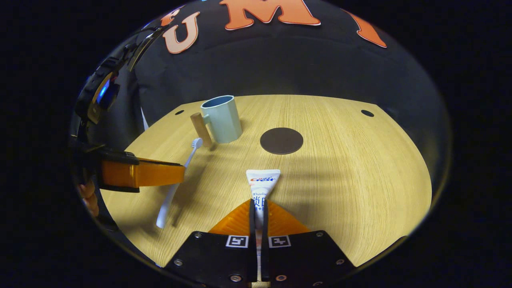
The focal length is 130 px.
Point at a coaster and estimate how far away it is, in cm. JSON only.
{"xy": [281, 141], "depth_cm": 27.4}
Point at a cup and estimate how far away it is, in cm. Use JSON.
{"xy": [221, 118], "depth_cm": 24.7}
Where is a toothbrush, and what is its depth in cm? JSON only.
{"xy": [165, 209], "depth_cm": 12.3}
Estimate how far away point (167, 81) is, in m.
0.532
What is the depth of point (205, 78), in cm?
50.8
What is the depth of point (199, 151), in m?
0.292
